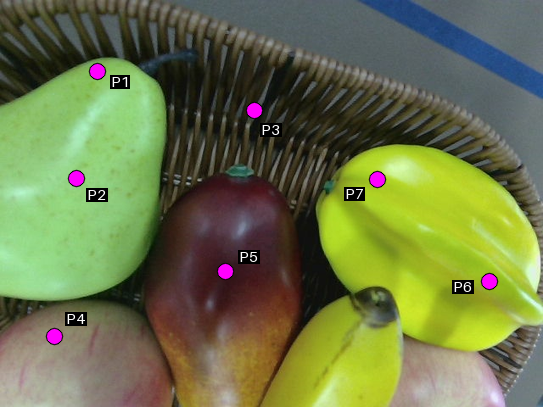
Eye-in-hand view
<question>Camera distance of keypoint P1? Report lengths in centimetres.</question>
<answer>About 12.7 cm</answer>
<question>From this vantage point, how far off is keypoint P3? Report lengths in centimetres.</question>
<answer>About 17.0 cm</answer>
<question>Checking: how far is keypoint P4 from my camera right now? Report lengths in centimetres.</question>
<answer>About 14.5 cm</answer>
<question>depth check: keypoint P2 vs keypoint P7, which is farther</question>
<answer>Keypoint P7</answer>
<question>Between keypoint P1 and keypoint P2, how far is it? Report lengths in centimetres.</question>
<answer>About 3.6 cm</answer>
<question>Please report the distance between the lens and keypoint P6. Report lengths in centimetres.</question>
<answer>About 13.9 cm</answer>
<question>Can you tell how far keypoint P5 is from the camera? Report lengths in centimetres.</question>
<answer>About 14.0 cm</answer>
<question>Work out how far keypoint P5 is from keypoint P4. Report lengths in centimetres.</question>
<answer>About 6.9 cm</answer>
